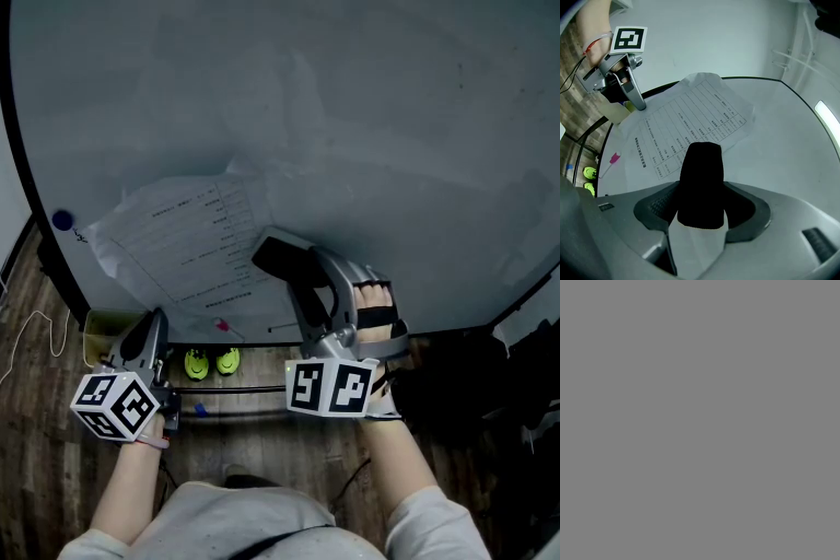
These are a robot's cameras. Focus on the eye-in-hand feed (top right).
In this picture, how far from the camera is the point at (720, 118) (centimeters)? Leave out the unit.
15.3
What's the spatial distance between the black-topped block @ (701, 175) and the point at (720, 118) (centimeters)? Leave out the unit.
10.8
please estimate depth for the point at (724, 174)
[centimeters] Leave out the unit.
10.5
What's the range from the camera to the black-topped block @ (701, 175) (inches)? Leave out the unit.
4.2
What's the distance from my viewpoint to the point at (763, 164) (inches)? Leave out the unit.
4.0
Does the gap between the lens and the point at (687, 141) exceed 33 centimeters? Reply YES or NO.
NO
